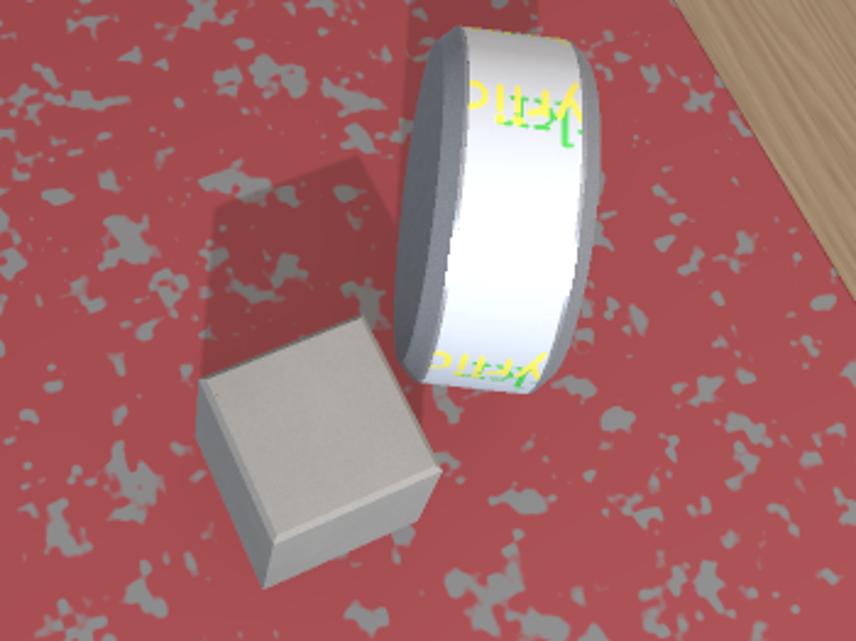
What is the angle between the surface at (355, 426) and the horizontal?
About 0°.
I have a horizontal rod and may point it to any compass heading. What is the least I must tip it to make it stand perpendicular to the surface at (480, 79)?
About 77°.
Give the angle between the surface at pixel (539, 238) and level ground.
About 35°.
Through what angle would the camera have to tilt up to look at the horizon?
About 65°.
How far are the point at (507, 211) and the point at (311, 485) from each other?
About 73 mm.
